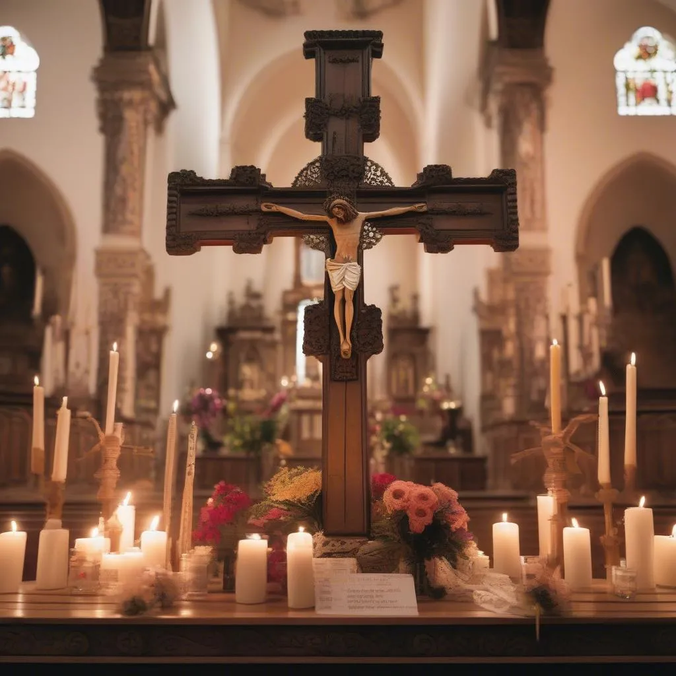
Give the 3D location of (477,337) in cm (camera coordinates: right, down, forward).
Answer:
(221, -2, 1255)

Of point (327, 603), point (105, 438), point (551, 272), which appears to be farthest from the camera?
point (551, 272)

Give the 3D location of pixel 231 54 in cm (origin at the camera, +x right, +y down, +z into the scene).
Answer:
(-228, -606, 1697)

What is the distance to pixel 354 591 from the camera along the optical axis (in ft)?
8.28

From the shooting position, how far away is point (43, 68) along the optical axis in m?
11.6

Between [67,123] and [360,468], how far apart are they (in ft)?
31.9

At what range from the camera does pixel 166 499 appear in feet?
9.67

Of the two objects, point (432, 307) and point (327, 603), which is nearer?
point (327, 603)

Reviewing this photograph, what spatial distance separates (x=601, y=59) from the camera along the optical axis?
38.9 feet

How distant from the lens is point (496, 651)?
7.66 feet

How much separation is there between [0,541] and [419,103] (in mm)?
15440

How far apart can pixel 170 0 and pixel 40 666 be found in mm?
12497

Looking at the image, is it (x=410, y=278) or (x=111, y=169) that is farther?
(x=410, y=278)

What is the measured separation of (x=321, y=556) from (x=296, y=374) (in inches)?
531

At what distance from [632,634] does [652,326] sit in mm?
10770

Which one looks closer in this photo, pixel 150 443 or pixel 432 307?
pixel 150 443

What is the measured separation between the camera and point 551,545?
3104mm

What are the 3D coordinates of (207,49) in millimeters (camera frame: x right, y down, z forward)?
(-2579, -5701, 15711)

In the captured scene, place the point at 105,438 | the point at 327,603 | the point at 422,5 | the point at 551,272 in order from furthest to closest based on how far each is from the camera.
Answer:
the point at 422,5 → the point at 551,272 → the point at 105,438 → the point at 327,603

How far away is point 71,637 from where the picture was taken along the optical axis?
91.4 inches

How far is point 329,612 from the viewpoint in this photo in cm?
245

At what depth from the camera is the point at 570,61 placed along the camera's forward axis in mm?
11617

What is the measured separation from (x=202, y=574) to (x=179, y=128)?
11.8m
